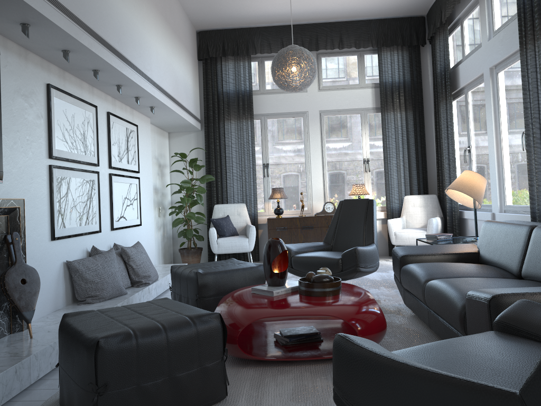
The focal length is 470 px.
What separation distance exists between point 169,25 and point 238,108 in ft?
5.59

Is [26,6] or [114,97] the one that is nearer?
[26,6]

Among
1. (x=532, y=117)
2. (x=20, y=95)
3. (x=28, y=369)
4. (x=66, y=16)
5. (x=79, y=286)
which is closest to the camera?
(x=28, y=369)

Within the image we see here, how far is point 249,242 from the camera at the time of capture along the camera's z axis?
588cm

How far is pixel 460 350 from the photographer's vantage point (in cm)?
139

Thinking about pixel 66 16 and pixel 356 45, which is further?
pixel 356 45

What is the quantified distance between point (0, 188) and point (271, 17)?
4554mm

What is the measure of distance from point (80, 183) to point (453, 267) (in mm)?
2780

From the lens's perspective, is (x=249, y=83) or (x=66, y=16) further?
(x=249, y=83)

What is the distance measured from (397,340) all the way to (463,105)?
3922 millimetres

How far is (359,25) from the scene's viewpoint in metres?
6.49

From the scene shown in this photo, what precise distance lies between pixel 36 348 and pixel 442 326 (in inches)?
82.4

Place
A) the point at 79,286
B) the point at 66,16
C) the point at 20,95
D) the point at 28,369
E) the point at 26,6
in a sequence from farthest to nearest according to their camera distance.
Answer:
the point at 79,286
the point at 20,95
the point at 66,16
the point at 26,6
the point at 28,369

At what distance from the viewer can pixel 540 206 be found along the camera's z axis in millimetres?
3673

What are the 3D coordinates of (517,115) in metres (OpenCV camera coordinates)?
(2.30, -0.64, 4.35)

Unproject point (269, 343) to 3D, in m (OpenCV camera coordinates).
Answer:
(0.00, 0.92, 2.71)

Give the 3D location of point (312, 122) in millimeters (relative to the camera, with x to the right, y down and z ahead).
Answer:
(597, -871, 6655)

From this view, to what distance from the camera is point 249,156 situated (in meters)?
6.56

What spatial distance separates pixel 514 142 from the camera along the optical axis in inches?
175

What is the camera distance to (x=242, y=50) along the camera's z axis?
21.5 ft

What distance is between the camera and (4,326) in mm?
2608

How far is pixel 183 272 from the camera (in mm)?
3423

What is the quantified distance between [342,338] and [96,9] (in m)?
2.87
